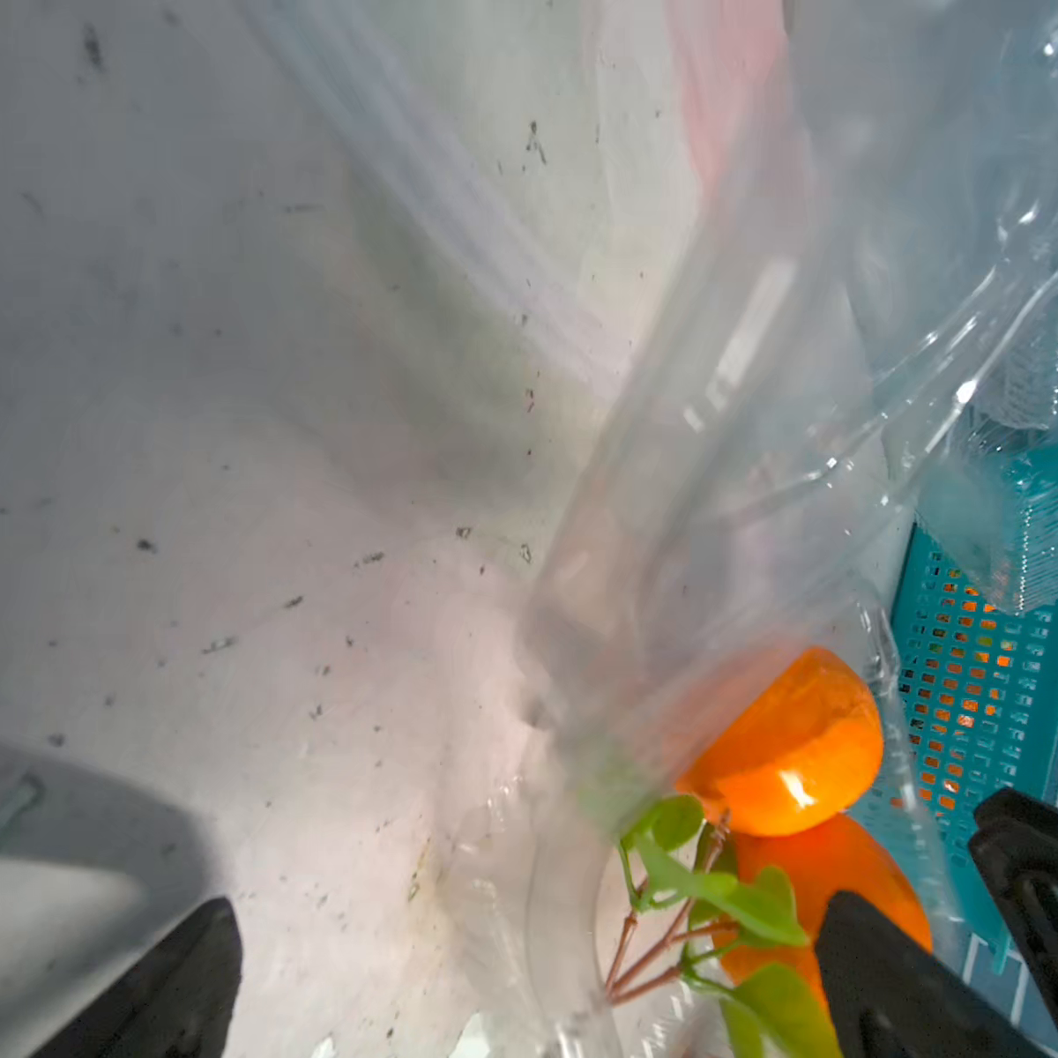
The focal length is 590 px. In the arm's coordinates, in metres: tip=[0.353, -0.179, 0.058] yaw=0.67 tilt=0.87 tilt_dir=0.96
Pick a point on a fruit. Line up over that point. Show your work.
Fruit: at (787, 769)
Going straight down, the gripper lands at: (377, 787)
Gap right in the image ~ 0.088 m
Gap up in the image ~ -0.016 m, ignoring height (the point only appears above the landing spot because of the viewpoint)
Image right, in the arm's axes = (cos(yaw), sin(yaw)) = (cos(0.67), sin(0.67)) = (0.784, 0.621)
Image up, in the arm's axes = (-sin(yaw), cos(yaw)) = (-0.621, 0.784)
Move = gap right * image right + gap up * image up = 0.088 * (0.784, 0.621) + (-0.016) * (-0.621, 0.784) = (0.079, 0.042) m
New position = tip + move = (0.353, -0.179) + (0.079, 0.042) = (0.432, -0.137) m
Distance to move = sqrt(0.079**2 + 0.042**2) = 0.089 m
Already lined up (within 0.02 m)? 0.089 >= 0.02, so no
